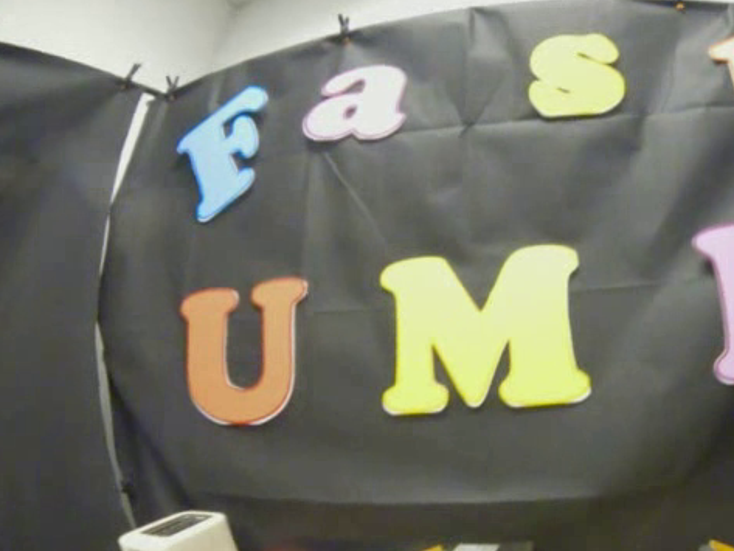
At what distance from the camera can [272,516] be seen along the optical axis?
846mm

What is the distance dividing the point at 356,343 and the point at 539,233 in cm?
38.7

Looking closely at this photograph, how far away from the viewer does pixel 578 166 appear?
825 mm

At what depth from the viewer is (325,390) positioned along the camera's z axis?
2.874 feet

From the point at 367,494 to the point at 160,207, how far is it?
87.2 centimetres

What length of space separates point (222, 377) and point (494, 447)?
56.4 cm

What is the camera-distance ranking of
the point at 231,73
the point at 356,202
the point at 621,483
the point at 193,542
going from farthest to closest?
the point at 231,73 → the point at 356,202 → the point at 193,542 → the point at 621,483

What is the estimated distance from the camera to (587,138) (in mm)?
832

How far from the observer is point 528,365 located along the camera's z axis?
0.755 meters

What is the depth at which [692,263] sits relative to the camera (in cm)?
68.5

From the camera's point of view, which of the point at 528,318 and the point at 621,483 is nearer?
the point at 621,483

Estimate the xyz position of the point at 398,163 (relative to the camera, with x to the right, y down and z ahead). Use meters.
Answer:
(0.048, -0.249, 0.968)

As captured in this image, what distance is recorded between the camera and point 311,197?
102.0cm

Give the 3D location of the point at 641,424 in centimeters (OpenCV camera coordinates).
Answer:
(41.1, 25.7, 63.9)

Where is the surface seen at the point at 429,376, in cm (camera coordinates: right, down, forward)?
(10.2, 19.1, 81.7)

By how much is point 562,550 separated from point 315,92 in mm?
1193

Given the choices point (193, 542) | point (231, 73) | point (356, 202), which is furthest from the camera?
point (231, 73)

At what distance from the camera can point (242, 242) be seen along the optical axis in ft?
3.451

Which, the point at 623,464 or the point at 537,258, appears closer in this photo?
the point at 623,464

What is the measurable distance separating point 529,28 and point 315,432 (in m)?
1.060

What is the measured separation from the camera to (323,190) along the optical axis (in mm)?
1015

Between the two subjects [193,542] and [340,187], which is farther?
[340,187]

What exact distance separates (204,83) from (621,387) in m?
1.301
